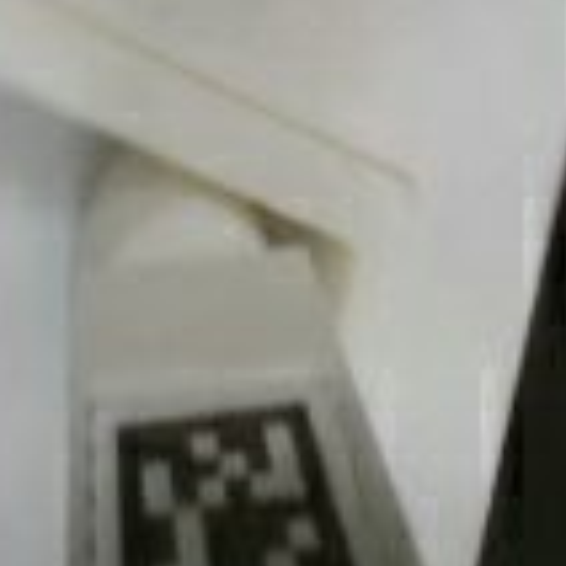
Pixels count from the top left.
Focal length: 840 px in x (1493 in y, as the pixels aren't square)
- Is it the leg at (226, 499) or point (333, 72) that's farther from the camera?
= point (333, 72)
- From the camera, how far is point (419, 365) (mm)? A rough figure will do. Number only.
= 122
- What's the distance from my viewpoint to point (8, 77) (mm)? A rough figure will do. Number only.
= 103
